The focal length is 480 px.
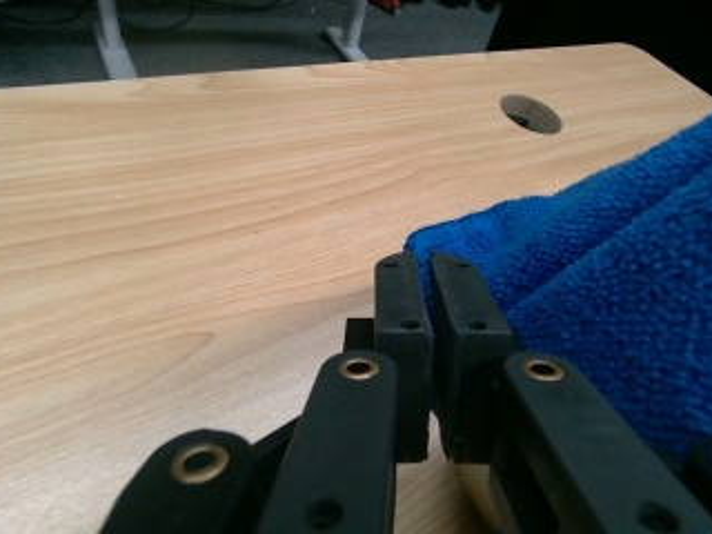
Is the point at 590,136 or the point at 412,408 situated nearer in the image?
the point at 412,408

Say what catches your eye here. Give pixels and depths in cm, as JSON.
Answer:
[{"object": "blue towel", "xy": [706, 312], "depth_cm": 8.9}]

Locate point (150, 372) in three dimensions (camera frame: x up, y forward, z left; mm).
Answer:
(-37, 171, 72)

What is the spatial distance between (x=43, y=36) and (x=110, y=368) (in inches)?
61.33

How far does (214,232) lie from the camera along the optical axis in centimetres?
21.7

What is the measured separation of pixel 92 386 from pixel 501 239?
14.2cm

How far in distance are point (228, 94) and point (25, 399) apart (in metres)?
0.194

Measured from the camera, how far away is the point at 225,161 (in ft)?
0.812

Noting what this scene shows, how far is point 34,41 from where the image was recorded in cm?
131.9

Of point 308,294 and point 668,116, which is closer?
point 308,294

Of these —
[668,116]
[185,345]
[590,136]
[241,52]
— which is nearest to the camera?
[185,345]

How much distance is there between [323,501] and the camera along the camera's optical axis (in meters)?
0.049

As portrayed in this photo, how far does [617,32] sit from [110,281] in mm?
1297

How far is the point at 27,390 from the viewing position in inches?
6.24

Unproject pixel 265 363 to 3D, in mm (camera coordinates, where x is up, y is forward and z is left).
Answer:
(-36, 182, 34)

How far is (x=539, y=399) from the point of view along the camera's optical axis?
0.207ft

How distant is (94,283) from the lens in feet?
0.617

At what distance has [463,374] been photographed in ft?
0.255
